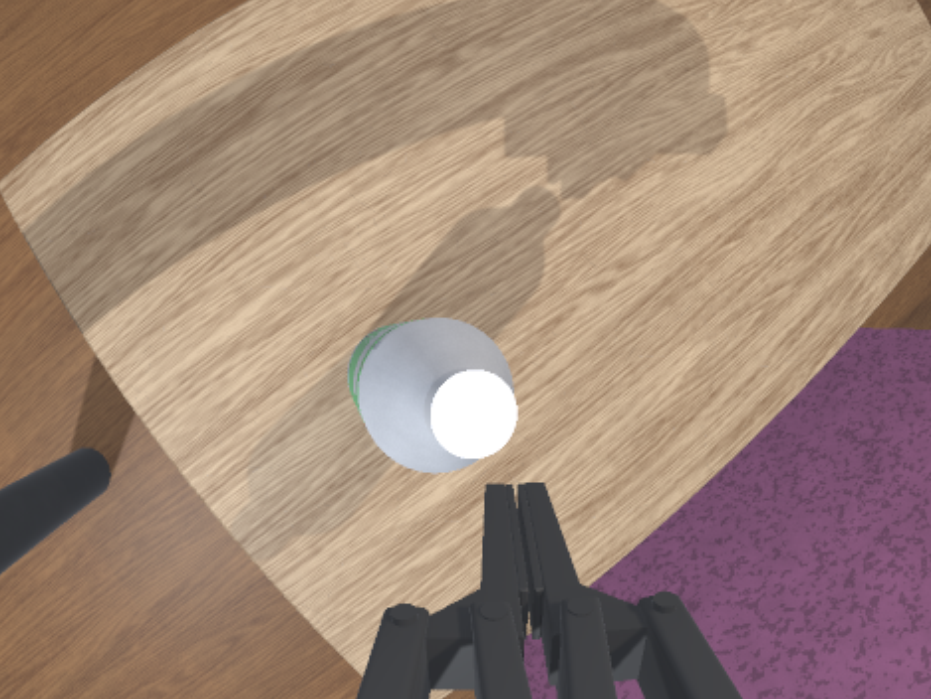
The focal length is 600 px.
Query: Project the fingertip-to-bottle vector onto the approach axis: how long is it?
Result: 5.5 centimeters.
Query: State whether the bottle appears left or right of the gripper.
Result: Confirmed: left.
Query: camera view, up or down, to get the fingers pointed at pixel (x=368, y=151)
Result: I'd say up.
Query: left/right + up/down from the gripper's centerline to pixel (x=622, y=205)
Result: Jog 10.4 centimeters right and 6.9 centimeters up.
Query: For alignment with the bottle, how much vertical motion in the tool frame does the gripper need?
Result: Nudge it 0.6 centimeters up.
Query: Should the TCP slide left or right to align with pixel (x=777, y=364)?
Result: The answer is right.
